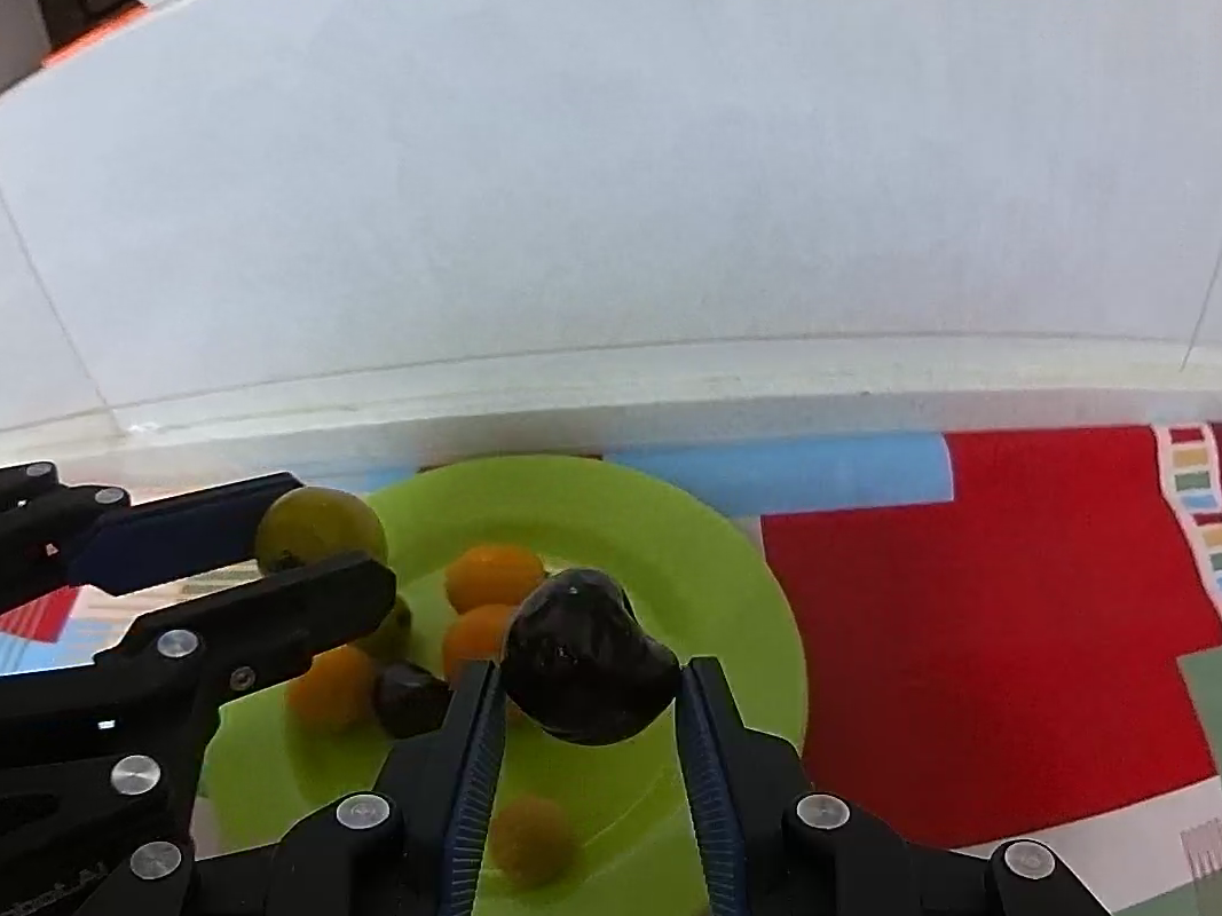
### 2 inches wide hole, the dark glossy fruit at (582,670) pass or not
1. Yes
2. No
1. Yes

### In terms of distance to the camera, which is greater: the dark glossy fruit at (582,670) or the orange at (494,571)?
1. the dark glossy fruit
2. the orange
2. the orange

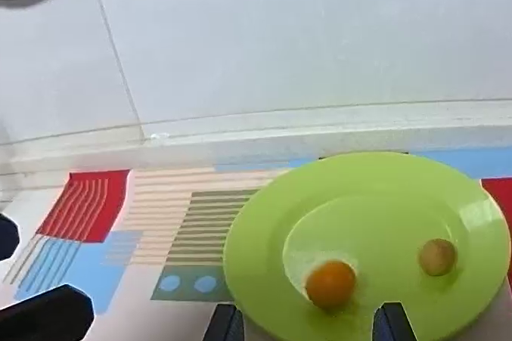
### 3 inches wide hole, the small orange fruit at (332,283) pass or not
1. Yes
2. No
1. Yes

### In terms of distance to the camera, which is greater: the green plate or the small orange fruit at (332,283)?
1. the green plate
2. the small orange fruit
1. the green plate

